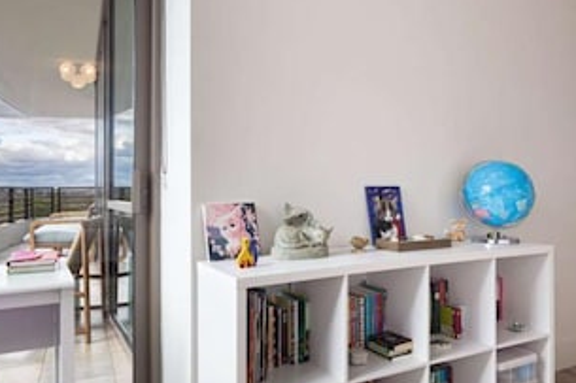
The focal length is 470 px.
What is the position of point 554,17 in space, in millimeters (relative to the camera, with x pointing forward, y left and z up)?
(2700, -1518, 1000)

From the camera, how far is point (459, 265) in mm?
2106

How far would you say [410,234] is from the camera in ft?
7.23

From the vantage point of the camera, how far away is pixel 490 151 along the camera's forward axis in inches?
97.4

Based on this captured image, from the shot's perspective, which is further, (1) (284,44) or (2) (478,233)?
(2) (478,233)

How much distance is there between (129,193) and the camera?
206 cm

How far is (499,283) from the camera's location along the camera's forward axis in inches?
91.2

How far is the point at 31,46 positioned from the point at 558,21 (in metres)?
2.77

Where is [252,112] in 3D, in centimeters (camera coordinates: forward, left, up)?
(181, 14, 31)

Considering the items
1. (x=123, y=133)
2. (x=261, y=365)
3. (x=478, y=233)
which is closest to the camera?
(x=261, y=365)

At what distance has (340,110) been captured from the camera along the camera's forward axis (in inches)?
79.5

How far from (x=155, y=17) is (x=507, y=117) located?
1.86 meters

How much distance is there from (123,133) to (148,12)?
54 centimetres

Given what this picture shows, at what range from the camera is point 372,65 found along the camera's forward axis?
2.10 m

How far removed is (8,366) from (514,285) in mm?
2349

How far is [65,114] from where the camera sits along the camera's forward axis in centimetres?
197

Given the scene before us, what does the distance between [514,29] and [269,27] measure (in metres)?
1.49

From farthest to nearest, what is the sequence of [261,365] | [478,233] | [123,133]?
[478,233] > [123,133] > [261,365]

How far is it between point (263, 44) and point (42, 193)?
3.69 ft

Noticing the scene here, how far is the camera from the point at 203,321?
65.3 inches

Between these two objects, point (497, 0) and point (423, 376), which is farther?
point (497, 0)

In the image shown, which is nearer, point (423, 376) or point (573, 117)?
point (423, 376)

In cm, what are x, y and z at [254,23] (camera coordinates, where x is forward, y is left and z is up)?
(182, 14, 66)
